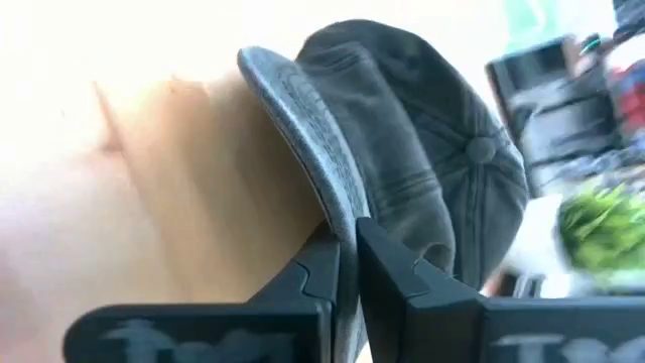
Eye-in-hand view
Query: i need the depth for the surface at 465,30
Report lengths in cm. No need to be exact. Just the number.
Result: 41
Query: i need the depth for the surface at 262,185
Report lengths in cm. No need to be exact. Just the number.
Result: 18
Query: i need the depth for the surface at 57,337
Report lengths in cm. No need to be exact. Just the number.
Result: 11
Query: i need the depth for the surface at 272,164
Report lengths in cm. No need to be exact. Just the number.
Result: 19
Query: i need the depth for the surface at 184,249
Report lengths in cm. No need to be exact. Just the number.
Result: 14
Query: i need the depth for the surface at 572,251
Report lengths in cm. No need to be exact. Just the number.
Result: 34
